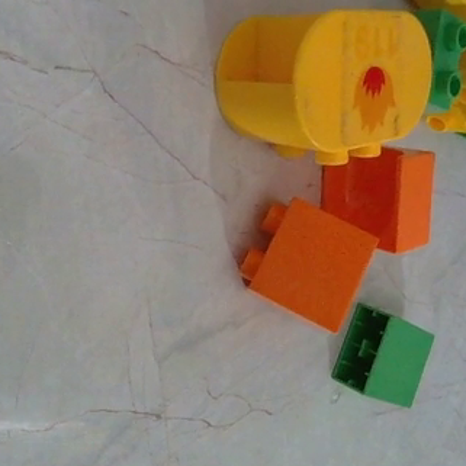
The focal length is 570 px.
If a spotlight sweeping sideways lit the small green brick at 385,354 first and then the square orange brick at 315,259, which way was it moving, right or left?
left

Should I advise someone starting from the small green brick at 385,354 to search to the right in the image for the square orange brick at 315,259?
no

